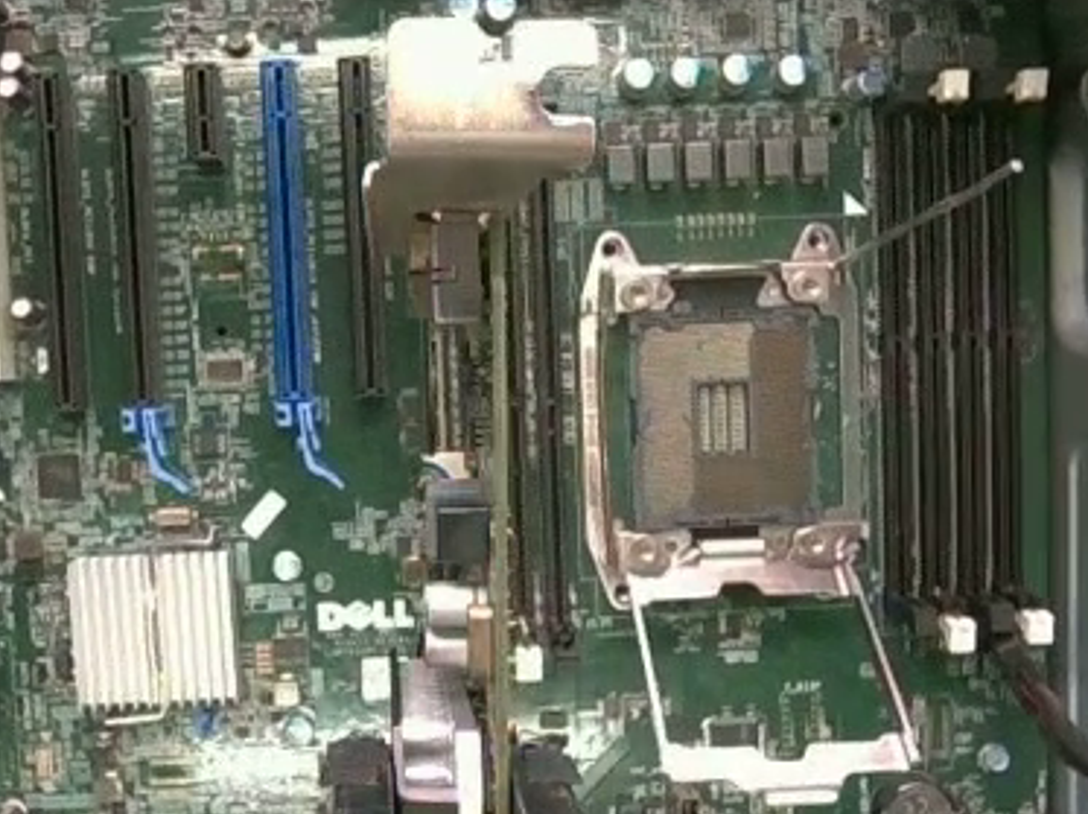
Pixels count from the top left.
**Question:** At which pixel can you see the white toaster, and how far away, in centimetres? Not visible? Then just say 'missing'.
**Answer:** missing

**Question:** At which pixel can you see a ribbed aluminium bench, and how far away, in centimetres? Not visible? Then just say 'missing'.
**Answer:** missing

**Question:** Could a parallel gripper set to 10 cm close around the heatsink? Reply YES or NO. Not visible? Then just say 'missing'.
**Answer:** YES

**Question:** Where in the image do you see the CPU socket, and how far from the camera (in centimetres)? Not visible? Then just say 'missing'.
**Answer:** 724,412, 31.6 cm

